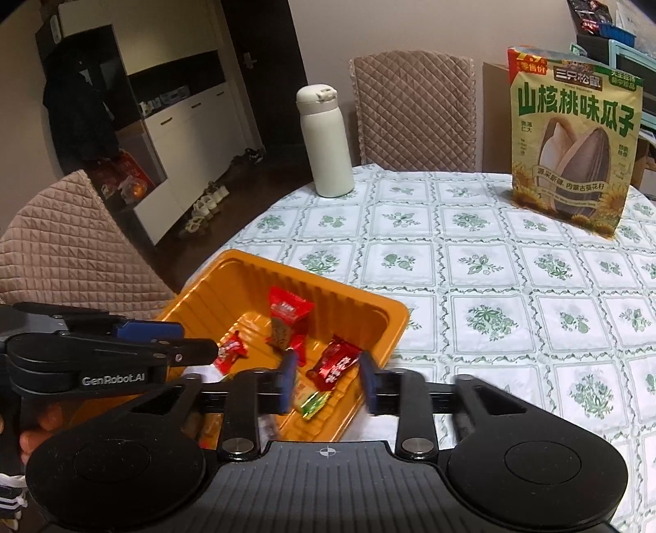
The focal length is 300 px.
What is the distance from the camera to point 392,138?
0.99 m

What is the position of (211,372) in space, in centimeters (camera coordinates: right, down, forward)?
(-11.1, 8.4, 27.1)

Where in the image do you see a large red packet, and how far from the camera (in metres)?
[287,320], 0.262 metres

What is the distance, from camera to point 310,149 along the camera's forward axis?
0.46 metres

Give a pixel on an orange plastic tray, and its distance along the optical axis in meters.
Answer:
(394,316), 0.225 meters

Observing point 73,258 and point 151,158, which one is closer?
point 73,258

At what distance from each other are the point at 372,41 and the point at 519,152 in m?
0.95

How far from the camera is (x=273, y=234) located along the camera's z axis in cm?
45.0

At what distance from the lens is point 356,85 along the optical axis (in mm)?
892

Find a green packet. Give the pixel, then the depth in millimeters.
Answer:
(314,404), 243 millimeters

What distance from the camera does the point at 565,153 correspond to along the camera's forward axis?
287mm

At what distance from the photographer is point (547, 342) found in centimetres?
23.9

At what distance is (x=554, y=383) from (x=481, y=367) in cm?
7.6

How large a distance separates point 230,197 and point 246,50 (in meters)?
1.53

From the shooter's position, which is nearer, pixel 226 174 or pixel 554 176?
pixel 554 176

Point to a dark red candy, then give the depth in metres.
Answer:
[336,365], 0.257 metres

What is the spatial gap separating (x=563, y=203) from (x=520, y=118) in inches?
5.51

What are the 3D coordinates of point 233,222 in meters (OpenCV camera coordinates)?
(-0.653, -0.426, 2.041)

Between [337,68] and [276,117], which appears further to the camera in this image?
[276,117]

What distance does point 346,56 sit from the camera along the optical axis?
0.98m

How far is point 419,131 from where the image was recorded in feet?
3.12

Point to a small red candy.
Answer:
(232, 351)
